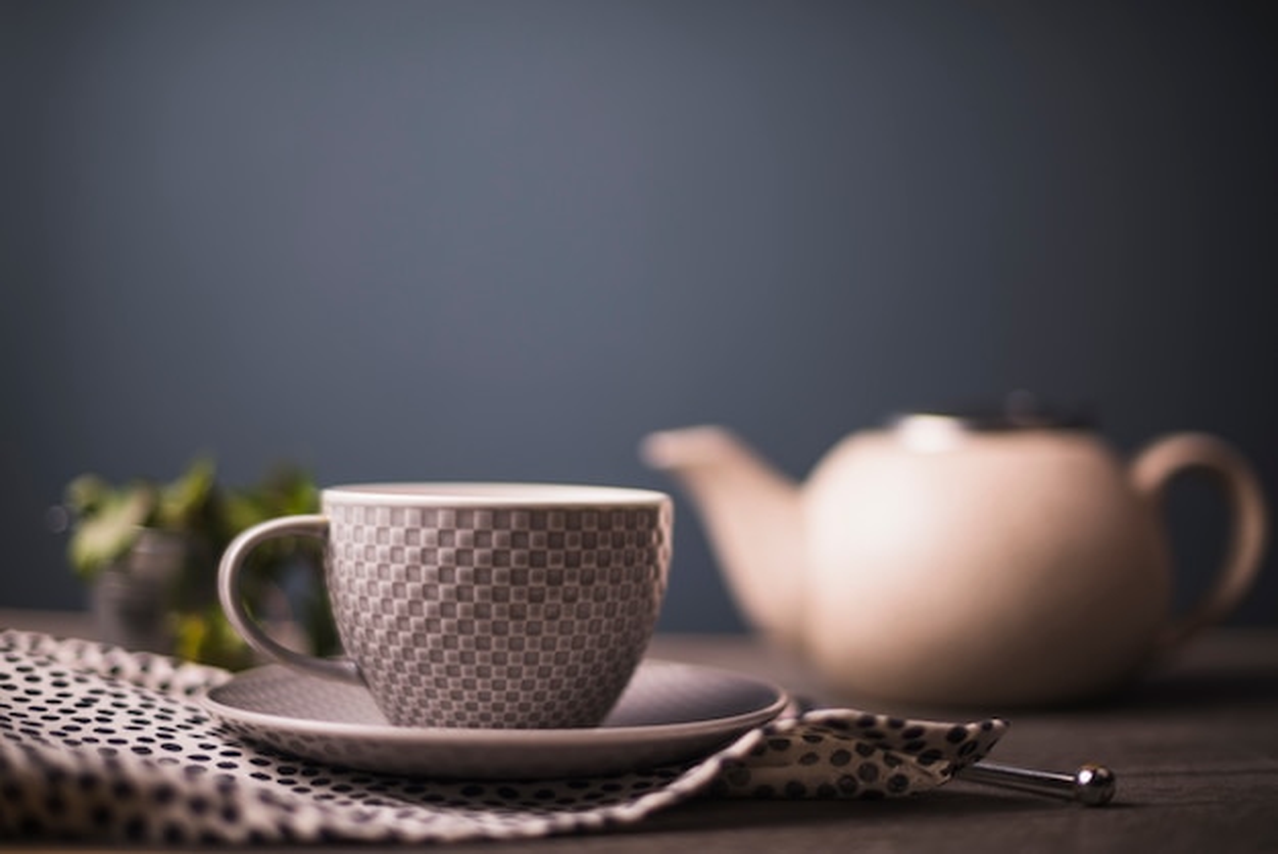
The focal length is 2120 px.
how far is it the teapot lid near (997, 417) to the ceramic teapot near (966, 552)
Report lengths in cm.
7.1 cm
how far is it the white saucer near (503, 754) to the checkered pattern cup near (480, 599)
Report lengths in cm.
5.1 cm
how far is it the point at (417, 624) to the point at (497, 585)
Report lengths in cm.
2.5 cm
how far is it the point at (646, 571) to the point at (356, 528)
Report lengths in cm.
8.1 cm
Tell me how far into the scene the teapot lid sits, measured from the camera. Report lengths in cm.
82.5 cm
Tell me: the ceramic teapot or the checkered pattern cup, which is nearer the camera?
the checkered pattern cup
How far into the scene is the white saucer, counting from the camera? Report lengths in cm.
52.2 cm
